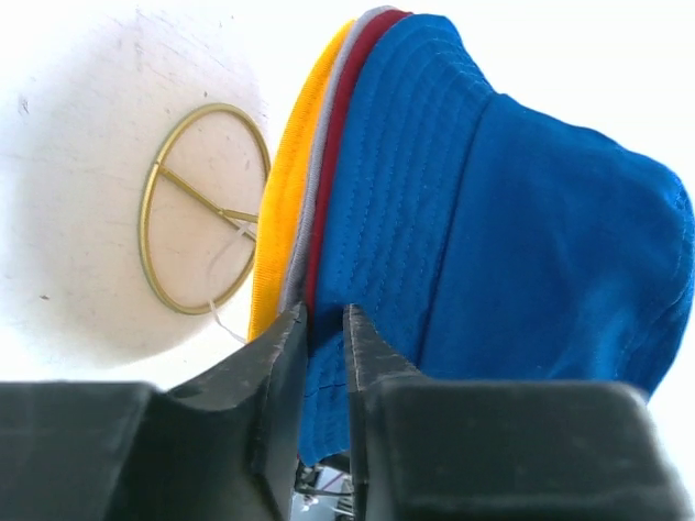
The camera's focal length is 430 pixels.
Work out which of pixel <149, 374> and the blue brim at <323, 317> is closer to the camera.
The blue brim at <323, 317>

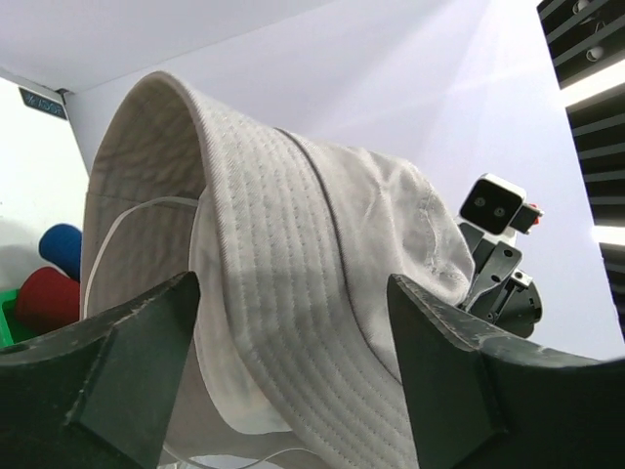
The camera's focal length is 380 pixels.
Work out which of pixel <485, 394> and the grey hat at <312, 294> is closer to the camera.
Pixel <485, 394>

